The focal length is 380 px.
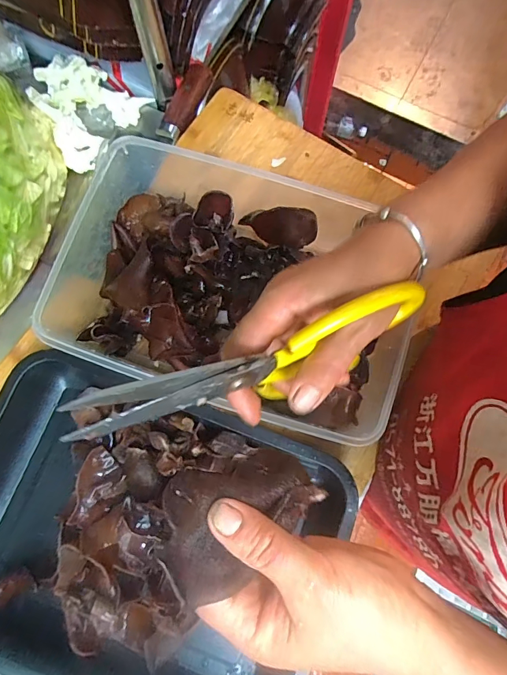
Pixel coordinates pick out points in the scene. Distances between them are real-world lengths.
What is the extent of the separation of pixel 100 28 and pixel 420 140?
1.190m

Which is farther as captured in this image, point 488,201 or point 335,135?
point 335,135

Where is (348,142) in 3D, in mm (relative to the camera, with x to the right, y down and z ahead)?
(344, -709, 1377)

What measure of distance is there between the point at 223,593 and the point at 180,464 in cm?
19.1

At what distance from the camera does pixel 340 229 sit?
45.6cm

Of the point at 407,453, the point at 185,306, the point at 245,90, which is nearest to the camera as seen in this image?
the point at 407,453

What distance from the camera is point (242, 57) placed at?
2.323 feet

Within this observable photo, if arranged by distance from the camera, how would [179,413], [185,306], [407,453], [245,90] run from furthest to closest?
1. [245,90]
2. [185,306]
3. [179,413]
4. [407,453]

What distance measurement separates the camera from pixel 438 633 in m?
0.181

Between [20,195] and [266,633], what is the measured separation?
0.420m

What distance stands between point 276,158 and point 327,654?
0.469m

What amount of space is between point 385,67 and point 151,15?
1.184 meters

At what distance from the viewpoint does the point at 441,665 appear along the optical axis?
0.177m

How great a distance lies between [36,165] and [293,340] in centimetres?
37.7

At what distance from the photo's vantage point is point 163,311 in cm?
38.1

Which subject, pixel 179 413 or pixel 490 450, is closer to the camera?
pixel 490 450

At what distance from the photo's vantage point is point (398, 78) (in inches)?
51.43

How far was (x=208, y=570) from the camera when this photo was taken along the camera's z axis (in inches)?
7.18

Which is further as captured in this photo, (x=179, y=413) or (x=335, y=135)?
(x=335, y=135)

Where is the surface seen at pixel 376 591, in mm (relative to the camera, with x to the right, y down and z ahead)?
(57, 118, 177)

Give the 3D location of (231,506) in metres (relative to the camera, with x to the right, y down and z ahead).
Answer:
(-0.011, 0.084, 0.189)

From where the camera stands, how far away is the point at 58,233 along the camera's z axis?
0.467m

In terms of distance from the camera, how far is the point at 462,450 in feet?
0.789
